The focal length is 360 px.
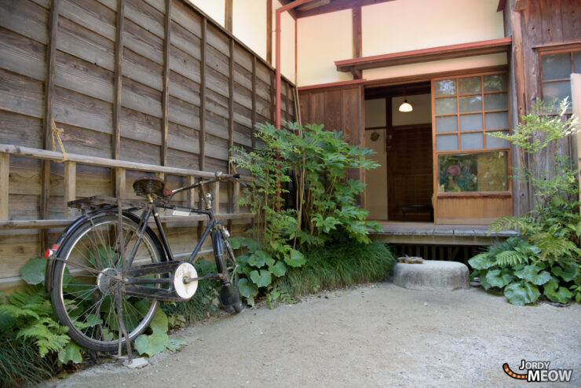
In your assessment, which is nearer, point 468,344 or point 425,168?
point 468,344

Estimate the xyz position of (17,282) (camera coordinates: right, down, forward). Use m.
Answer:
(-1.44, 0.47, 1.92)

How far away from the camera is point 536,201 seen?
12.5 feet

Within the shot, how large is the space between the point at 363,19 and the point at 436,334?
4.67 metres

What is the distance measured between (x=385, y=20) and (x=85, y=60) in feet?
14.4

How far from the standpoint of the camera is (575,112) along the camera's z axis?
359 cm

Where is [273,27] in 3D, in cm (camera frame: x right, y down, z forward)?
(-23, -229, 500)

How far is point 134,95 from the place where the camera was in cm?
275

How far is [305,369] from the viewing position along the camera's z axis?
1.98m

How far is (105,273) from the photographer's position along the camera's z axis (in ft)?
6.54

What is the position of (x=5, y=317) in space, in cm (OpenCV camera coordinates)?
(-137, 59, 174)

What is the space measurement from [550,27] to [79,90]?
492 centimetres

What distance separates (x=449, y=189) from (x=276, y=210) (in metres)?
2.68

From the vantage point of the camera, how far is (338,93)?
18.0 feet

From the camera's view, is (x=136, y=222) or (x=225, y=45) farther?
(x=225, y=45)

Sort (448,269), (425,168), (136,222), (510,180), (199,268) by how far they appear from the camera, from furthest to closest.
1. (425,168)
2. (510,180)
3. (448,269)
4. (199,268)
5. (136,222)

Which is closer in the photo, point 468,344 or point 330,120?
point 468,344

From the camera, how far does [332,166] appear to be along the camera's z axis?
13.2ft

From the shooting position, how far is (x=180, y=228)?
3.15 metres

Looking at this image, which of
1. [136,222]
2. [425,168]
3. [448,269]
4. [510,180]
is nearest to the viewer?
[136,222]

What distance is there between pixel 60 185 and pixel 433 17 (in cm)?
508

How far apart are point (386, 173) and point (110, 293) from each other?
767 cm

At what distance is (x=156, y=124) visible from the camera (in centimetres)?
296
